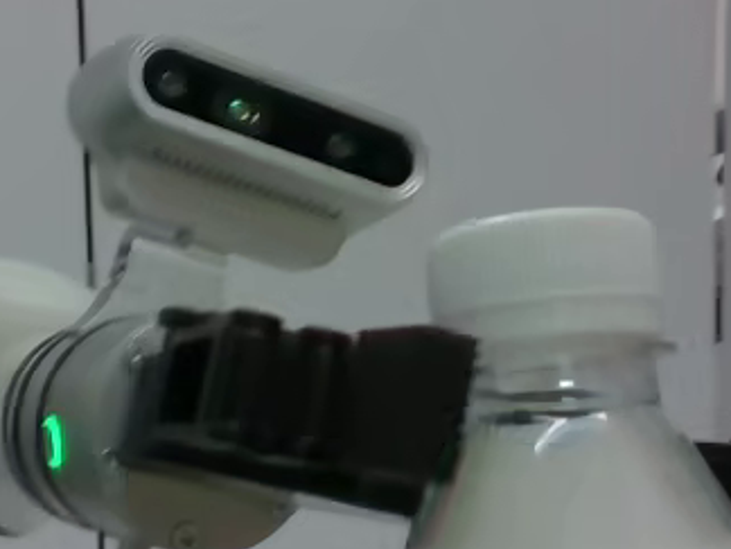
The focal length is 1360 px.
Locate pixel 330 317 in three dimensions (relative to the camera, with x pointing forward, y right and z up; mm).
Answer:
(832, -21, -26)

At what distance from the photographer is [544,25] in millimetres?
847

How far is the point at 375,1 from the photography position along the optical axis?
2.682 feet

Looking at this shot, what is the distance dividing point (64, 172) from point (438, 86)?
9.11 inches

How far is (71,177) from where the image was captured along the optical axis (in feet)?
2.562

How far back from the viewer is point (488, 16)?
0.837 metres

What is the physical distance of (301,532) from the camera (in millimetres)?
845

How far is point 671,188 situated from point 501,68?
135mm

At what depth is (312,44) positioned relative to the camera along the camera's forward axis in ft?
2.657

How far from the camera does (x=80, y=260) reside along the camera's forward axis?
789mm

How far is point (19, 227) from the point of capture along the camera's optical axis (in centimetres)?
77.6

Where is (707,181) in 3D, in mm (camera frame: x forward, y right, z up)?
(884, 215, 59)

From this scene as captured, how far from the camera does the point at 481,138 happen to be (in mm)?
843

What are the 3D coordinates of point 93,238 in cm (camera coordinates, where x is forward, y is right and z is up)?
(79.0, -15.9, 2.1)
